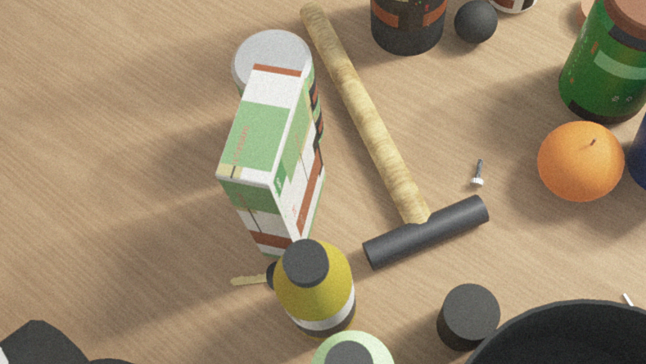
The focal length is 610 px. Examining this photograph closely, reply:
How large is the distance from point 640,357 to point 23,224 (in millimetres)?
547

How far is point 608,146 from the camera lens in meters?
0.496

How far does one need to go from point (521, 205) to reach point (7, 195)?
0.489m

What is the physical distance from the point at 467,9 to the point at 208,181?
30.2 cm

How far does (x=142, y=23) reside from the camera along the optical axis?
2.200 ft

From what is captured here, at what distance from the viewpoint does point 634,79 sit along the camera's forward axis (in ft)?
1.632

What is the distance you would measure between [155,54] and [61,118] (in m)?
0.117

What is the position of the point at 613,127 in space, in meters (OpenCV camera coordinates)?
(0.275, -0.051, 0.571)

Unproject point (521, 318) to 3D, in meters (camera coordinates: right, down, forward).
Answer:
(0.130, 0.089, 0.397)

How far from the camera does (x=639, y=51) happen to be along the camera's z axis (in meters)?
0.465

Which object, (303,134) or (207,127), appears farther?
(207,127)

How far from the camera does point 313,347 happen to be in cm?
51.5

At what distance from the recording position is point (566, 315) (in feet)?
1.405

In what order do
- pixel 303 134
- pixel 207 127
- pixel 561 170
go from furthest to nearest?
pixel 207 127 > pixel 561 170 > pixel 303 134

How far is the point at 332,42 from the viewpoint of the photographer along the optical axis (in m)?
0.608

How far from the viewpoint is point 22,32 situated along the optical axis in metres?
0.680

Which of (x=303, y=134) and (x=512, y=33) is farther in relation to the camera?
(x=512, y=33)
